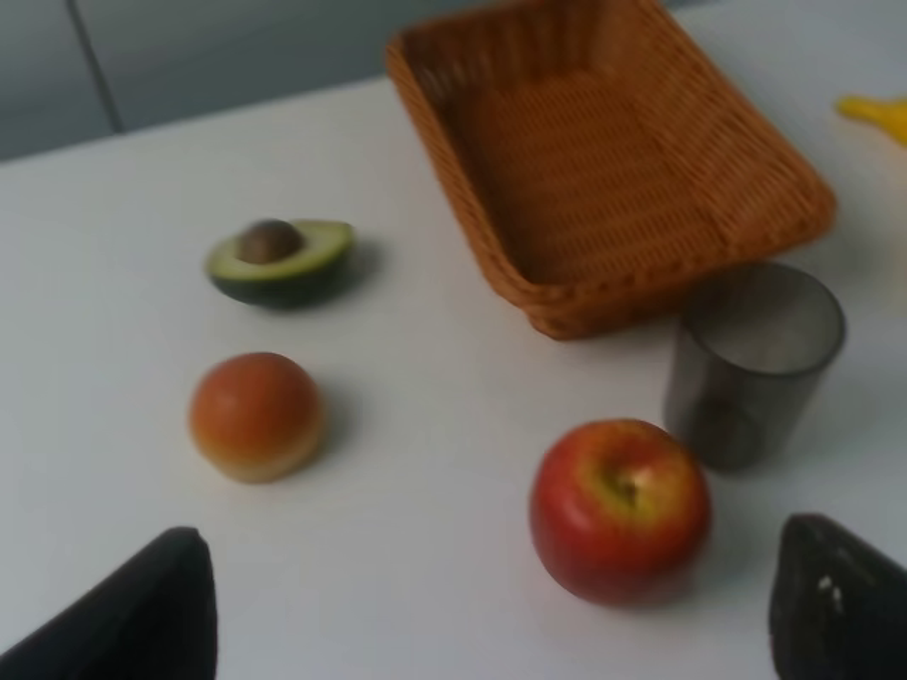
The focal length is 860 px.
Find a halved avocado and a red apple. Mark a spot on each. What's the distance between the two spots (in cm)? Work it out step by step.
Halved avocado: at (279, 258), depth ≈ 50.4 cm
Red apple: at (620, 507), depth ≈ 36.1 cm
Difference in the image plane ≈ 20.7 cm
Depth difference = 50.4 - 36.1 = 14.3 cm
Distance = √(difference in the image plane² + depth difference²) = √(20.7² + 14.3²) = 25.2 cm
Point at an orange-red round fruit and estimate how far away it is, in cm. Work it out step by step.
Location: (257, 414)
Edges: (210, 370), (304, 463)
Apparent span = √((304 - 210)² + (463 - 370)²) = 132 px
True span ≈ 6.8 cm
Distance = focal length × true span / apparent span = 860 × 6.8 / 132 = 44.3 cm
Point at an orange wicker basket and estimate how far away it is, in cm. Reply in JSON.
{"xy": [794, 186], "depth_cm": 49.4}
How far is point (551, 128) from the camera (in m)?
0.613
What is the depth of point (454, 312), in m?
0.527
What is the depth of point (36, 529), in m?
0.438
